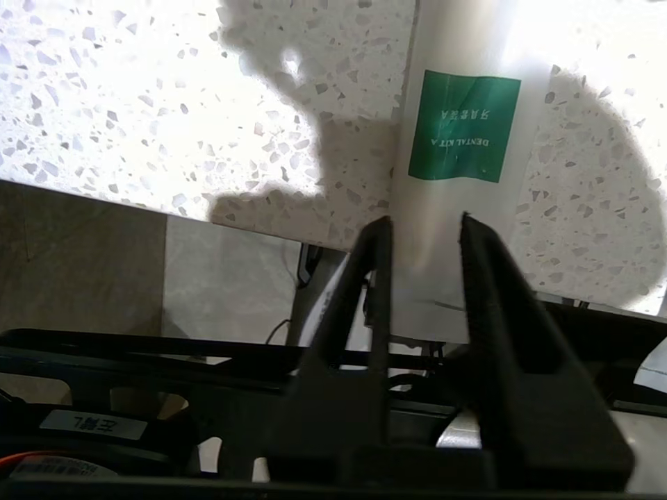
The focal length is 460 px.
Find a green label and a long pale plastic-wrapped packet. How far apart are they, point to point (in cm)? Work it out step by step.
Green label: pixel (465, 108), depth ≈ 12.1 cm
Long pale plastic-wrapped packet: pixel (478, 67), depth ≈ 12.3 cm
Offset across the image ≈ 1.2 cm
Depth offset = 12.3 - 12.1 = 0.2 cm
Distance = √(offset across the image² + depth offset²) = √(1.2² + 0.2²) = 1.2 cm
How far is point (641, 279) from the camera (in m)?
0.158
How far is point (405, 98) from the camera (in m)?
0.127
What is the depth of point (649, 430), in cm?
23.6
